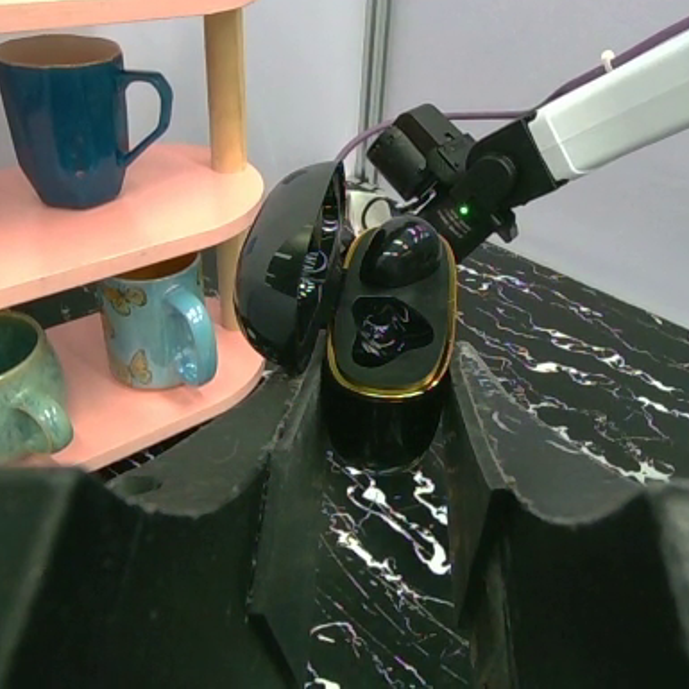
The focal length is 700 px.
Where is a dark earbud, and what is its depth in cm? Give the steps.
Position in the image: (403, 255)
Edge pixels: (365, 252), (441, 252)
Apparent size = 441 - 365 = 76 px
Real size ~ 1.5 cm
Distance = focal length * real size / apparent size = 700 * 1.5 / 76 = 13.8 cm
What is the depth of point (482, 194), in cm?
51.8
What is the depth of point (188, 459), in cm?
8.2
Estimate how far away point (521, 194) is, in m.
0.509
